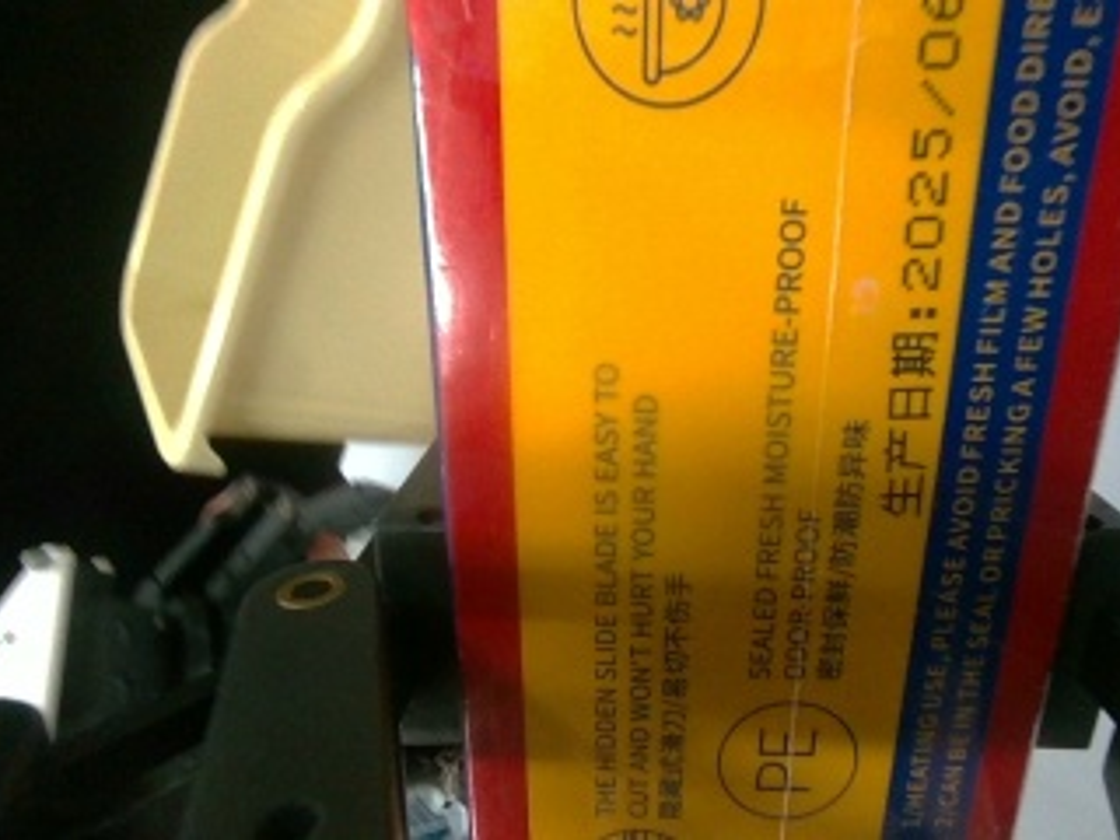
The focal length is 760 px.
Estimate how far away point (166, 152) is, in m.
0.36
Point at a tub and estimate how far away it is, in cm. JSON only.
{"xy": [267, 264], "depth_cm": 27.3}
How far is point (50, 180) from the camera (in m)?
0.91
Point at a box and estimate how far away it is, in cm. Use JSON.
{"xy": [778, 316], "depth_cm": 6.2}
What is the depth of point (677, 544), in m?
0.07
